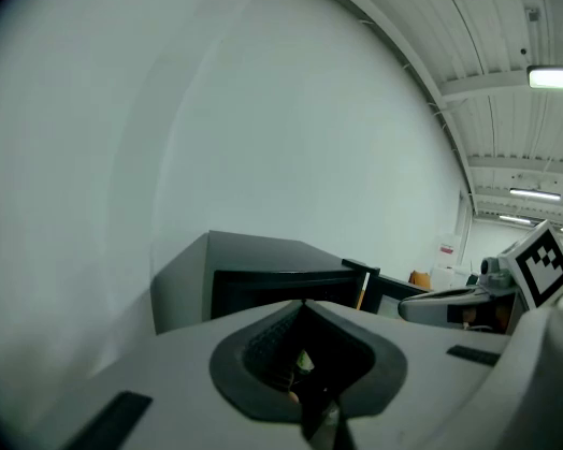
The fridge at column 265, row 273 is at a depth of 28.0 cm.
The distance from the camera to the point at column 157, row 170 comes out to 40.5 cm.
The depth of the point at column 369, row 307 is 35.4 cm.
